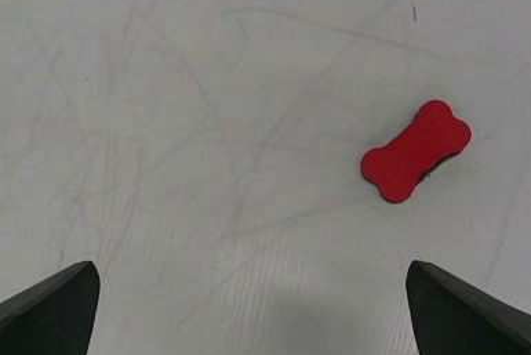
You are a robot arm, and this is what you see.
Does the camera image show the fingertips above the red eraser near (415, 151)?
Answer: no
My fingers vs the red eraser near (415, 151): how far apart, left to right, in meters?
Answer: right by 0.106 m
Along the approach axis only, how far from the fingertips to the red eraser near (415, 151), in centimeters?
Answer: approx. 17.4 cm
